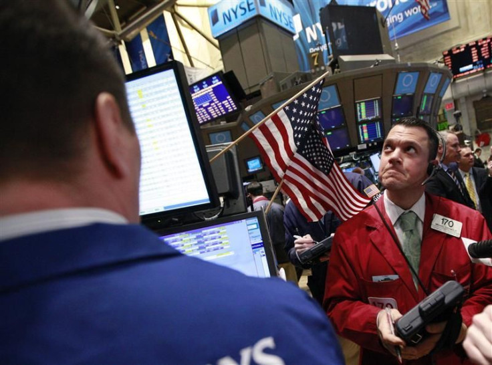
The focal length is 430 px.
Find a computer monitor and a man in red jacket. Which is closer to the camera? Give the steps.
Computer monitor: pixel (168, 144), depth ≈ 114.1 cm
Man in red jacket: pixel (386, 262), depth ≈ 130.6 cm
Depths: 114.1 < 130.6
Closer: computer monitor
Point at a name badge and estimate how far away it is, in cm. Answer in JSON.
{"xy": [382, 303], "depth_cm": 129.9}
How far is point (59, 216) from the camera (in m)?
0.574
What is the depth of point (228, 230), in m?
1.190
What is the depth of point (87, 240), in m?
0.573
